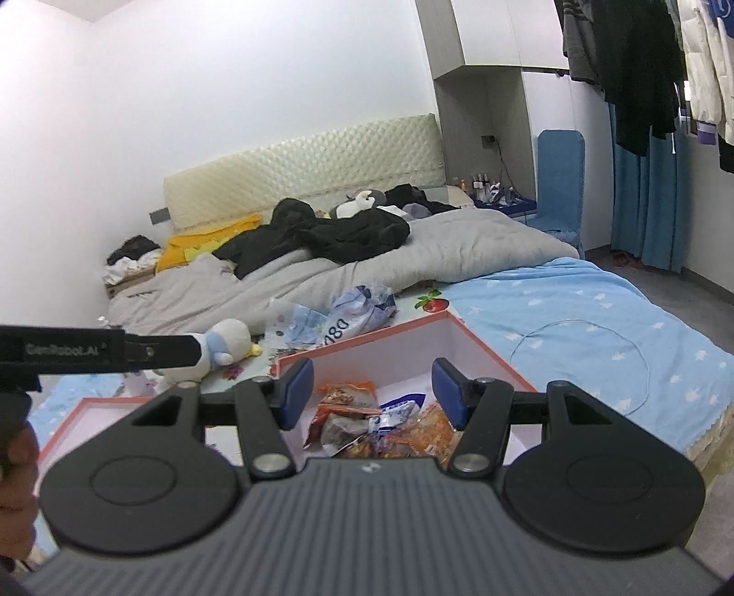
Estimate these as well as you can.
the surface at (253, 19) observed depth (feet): 5
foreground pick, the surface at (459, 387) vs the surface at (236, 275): surface at (459, 387)
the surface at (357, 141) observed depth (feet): 6
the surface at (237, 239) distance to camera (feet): 5
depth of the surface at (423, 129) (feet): 7
